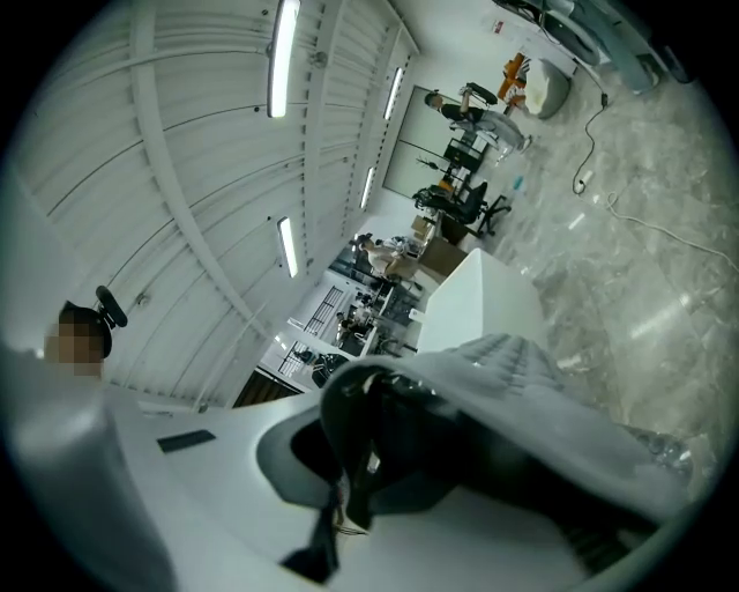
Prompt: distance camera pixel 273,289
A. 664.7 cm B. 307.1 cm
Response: B

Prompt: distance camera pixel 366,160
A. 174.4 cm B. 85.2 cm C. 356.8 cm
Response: C

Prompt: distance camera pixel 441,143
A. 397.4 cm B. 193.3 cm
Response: A

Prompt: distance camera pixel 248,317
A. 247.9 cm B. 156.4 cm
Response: A

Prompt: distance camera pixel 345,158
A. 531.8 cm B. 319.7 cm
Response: B

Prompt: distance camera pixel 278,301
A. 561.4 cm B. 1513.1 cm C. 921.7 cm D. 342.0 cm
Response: D

